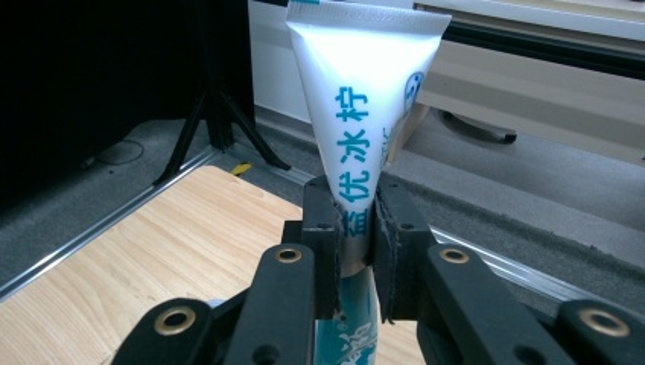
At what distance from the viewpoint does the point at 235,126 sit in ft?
5.312

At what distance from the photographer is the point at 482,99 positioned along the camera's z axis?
1.187 metres

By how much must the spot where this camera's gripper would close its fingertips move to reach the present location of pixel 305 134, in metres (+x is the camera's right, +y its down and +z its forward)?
(-0.096, -0.252, 1.599)

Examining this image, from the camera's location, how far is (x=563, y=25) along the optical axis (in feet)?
3.037

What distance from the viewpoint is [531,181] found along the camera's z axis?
4.819 ft

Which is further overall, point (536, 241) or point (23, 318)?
point (536, 241)

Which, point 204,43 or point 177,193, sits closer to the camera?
point 177,193

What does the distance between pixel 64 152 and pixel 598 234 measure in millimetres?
2080

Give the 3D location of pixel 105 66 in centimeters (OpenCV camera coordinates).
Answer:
(-82.6, -44.4, 125.3)

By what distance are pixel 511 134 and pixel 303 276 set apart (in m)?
1.905

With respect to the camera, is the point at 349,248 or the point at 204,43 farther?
the point at 204,43

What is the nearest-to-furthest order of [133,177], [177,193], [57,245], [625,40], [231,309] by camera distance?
1. [231,309]
2. [177,193]
3. [625,40]
4. [57,245]
5. [133,177]

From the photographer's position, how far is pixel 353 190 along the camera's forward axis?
0.296 ft

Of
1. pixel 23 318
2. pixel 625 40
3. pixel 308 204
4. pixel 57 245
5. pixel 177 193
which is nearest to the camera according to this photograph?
pixel 308 204

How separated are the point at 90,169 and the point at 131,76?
18.43 inches

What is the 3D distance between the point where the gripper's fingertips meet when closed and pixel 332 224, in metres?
0.034

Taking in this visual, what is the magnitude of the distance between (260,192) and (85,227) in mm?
1094

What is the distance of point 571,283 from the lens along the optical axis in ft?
3.581

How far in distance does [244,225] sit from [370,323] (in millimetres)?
366

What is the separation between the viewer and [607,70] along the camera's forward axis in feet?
2.328

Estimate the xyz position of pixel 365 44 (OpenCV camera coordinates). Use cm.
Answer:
(1.1, -3.4, 8.2)

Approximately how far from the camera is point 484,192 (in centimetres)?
141.0

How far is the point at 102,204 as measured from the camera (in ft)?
4.349

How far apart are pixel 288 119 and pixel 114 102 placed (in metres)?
0.774

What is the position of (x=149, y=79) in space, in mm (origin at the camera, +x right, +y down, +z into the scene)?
(-750, -446, 1433)

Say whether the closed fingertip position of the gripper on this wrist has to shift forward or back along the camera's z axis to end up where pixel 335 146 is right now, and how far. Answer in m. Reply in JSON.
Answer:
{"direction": "back", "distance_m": 0.025}

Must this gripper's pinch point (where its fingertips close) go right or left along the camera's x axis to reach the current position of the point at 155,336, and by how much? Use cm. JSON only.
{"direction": "left", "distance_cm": 3.6}
